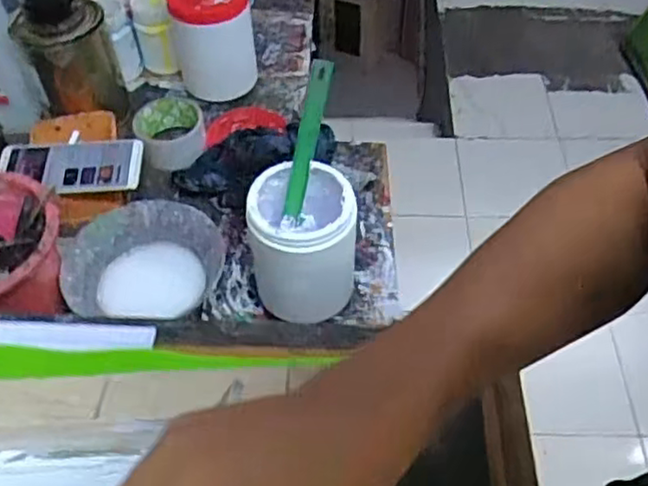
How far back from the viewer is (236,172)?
77.7 cm

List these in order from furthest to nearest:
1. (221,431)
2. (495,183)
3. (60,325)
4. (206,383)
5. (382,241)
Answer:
(495,183)
(382,241)
(60,325)
(206,383)
(221,431)

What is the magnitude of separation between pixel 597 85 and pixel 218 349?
1901 millimetres

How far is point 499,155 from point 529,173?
104 millimetres

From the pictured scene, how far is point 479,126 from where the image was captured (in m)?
2.04

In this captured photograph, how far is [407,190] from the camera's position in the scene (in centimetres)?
188.9

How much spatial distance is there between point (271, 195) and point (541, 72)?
66.29 inches

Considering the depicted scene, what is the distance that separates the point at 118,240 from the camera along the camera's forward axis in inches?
28.70

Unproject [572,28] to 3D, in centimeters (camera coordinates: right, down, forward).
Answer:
(77.3, -66.9, 213.0)

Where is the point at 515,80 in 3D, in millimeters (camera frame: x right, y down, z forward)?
(586, -497, 2097)

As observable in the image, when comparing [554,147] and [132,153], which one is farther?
[554,147]

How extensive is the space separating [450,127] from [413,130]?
112 mm

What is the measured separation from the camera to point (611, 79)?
2.07 meters

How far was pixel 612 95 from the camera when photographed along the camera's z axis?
206.0 cm

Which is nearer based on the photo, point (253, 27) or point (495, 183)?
point (253, 27)

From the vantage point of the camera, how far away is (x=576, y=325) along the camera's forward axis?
0.36m

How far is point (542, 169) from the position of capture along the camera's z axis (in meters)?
2.03

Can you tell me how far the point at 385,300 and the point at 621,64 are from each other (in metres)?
1.70

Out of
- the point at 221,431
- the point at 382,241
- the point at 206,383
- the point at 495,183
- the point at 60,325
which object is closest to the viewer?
the point at 221,431

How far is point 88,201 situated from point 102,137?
0.355 feet

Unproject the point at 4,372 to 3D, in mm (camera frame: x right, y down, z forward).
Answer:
(-238, 96, 513)

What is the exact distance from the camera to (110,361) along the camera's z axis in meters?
0.51

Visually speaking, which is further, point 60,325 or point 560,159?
point 560,159
